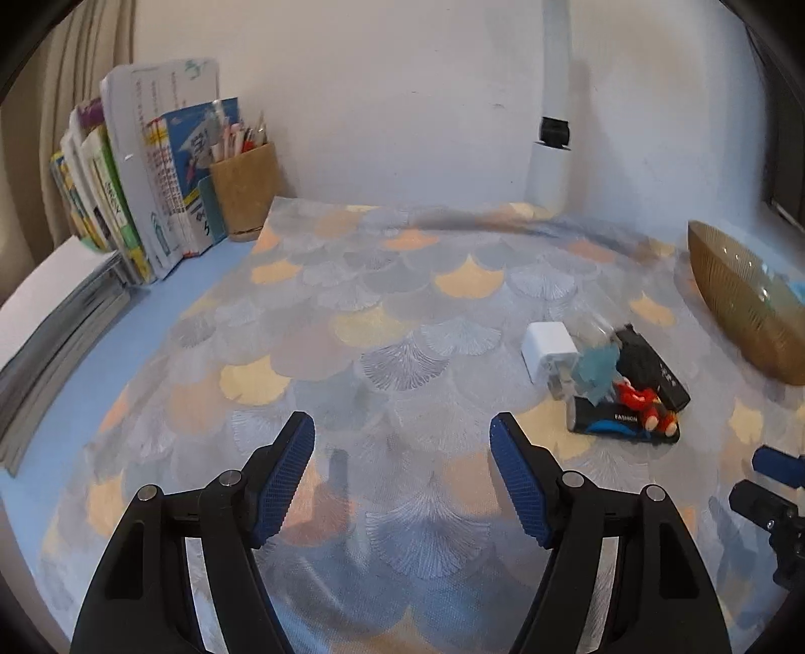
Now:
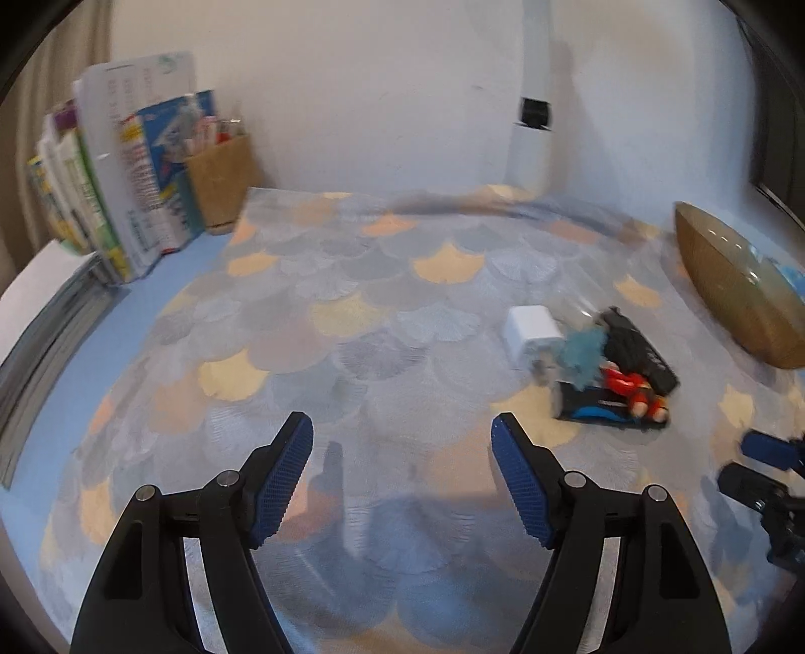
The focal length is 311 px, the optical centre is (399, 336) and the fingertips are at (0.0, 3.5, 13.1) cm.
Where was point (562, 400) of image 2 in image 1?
[575, 413]
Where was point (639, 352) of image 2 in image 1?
[652, 369]
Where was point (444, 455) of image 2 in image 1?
[461, 464]
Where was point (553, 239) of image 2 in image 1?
[571, 257]
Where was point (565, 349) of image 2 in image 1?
[580, 365]
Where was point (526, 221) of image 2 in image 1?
[545, 239]
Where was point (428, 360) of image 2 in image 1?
[448, 373]
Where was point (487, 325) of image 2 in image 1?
[507, 340]
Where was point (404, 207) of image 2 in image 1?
[427, 222]
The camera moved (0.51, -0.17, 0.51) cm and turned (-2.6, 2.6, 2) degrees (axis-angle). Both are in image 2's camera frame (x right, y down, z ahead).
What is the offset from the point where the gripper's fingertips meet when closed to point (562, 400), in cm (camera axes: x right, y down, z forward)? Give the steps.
Same point in image 1: (575, 413)
Lens distortion: too large to triangulate
Depth by eye ≈ 14.7 cm
Right of the camera ≈ 8.7 cm
Down from the camera ≈ 3.4 cm
From the fingertips = (right, down, depth) − fingertips = (8.7, 3.4, 14.7) − (0.0, 3.5, 13.1) = (8.7, -0.1, 1.6) cm
Would the fingertips close on that exact spot? no
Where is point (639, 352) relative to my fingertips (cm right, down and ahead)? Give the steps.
Same point in image 1: (652, 369)
Lens distortion: too large to triangulate
Depth by eye ≈ 14.5 cm
Right of the camera ≈ 14.4 cm
Down from the camera ≈ 1.0 cm
From the fingertips = (right, down, depth) − fingertips = (14.4, 1.0, 14.5) − (0.0, 3.5, 13.1) = (14.4, -2.5, 1.4) cm
Would the fingertips close on that exact spot? no
